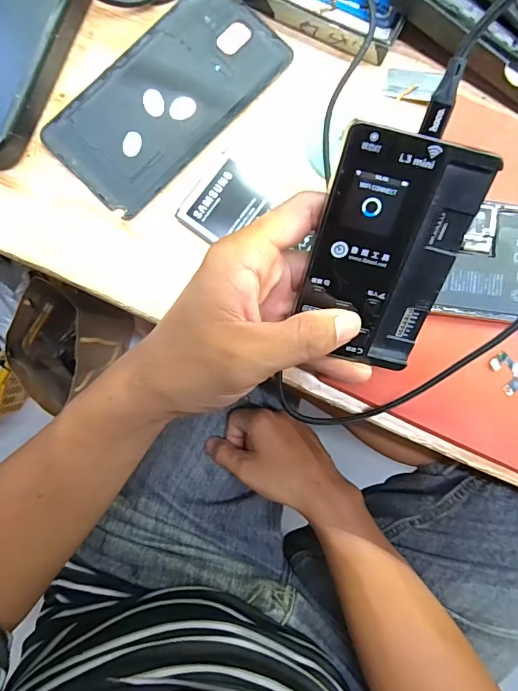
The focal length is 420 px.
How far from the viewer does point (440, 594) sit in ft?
1.15

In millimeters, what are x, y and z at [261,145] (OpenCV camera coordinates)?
(2, -121, 252)

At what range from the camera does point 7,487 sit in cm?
23.9

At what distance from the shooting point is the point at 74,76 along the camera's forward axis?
0.838ft

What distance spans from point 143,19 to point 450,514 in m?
0.42

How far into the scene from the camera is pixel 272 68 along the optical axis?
256mm

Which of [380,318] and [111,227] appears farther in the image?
[111,227]

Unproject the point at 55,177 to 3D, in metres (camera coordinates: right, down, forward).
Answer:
(-0.121, -0.101, 0.250)

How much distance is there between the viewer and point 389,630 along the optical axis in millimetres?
320

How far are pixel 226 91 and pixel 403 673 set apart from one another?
0.42 m

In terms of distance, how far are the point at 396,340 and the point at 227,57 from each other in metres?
0.20

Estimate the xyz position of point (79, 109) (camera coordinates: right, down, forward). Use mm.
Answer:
(-109, -144, 253)

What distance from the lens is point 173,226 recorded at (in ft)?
0.83

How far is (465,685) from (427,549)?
8.7cm

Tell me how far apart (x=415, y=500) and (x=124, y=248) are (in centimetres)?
32.2

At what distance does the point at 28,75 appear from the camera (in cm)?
23.7

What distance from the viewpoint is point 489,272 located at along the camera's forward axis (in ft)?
0.80

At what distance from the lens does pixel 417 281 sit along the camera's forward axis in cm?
19.7

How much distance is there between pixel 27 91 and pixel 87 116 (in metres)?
0.03

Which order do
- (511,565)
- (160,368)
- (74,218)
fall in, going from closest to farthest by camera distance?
(160,368) → (74,218) → (511,565)

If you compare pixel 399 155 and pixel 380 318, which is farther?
pixel 380 318

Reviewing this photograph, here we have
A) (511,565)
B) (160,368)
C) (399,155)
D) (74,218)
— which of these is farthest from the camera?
(511,565)

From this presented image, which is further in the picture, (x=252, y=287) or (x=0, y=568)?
(x=0, y=568)
